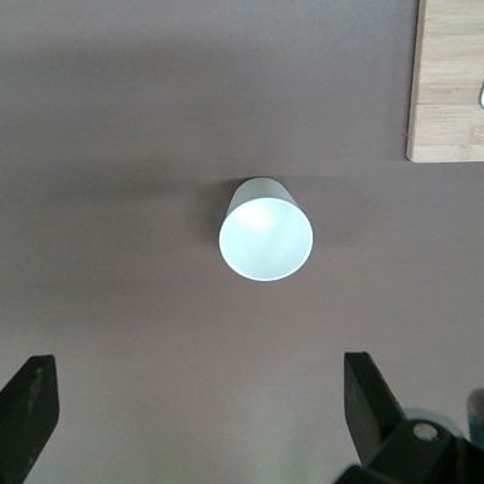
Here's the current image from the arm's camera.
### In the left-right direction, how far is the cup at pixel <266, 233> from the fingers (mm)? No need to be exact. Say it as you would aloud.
forty-seven millimetres right

